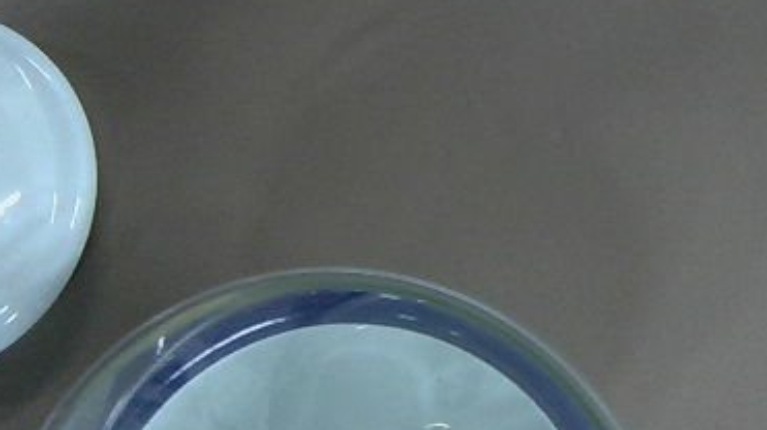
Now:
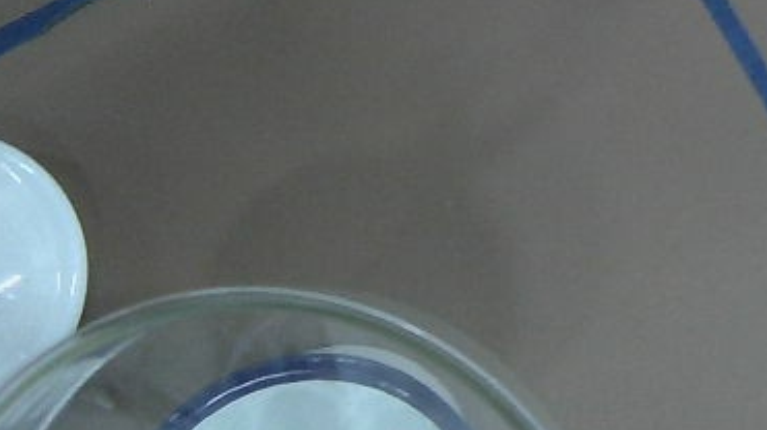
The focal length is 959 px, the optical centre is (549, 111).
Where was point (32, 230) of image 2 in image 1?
[34, 138]
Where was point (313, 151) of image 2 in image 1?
[384, 59]
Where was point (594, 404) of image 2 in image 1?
[738, 410]
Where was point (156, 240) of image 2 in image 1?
[184, 161]
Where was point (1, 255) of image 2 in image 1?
out of view
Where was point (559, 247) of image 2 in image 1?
[696, 197]
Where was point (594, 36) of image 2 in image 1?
out of view
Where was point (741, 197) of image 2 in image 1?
out of view
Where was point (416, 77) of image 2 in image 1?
out of view
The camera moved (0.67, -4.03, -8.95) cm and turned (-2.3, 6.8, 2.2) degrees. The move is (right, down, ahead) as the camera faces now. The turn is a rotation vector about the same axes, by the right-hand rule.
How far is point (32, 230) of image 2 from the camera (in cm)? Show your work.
In image 1: (34, 138)
Lens distortion: small
With the camera's turn undone = (34, 138) rotated by (2.3, -6.8, -2.2) degrees = (-122, 124)
Shift in x = -122 − 32 = -154 px
Pixels from centre = -122 − 549 = -671 px
Depth = (focal length × move right − pixels from centre × move ahead) ÷ shift = (959 × 0.67 − (-671) × (-8.95)) ÷ (-154) = (642.53 − 6005.45) ÷ (-154) = -5362.92 ÷ (-154) = 34.8 cm
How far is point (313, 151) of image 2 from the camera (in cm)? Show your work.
In image 1: (384, 59)
Lens distortion: small
With the camera's turn undone = (384, 59) rotated by (2.3, -6.8, -2.2) degrees = (260, 27)
Shift in y = 27 − 151 = -124 px
Pixels from centre = 27 − 111 = -84 px
Depth = (focal length × move down − pixels from centre × move ahead) ÷ shift = (959 × (-4.03) − (-84) × (-8.95)) ÷ (-124) = (-3864.77 − 751.8) ÷ (-124) = -4616.57 ÷ (-124) = 37.2 cm
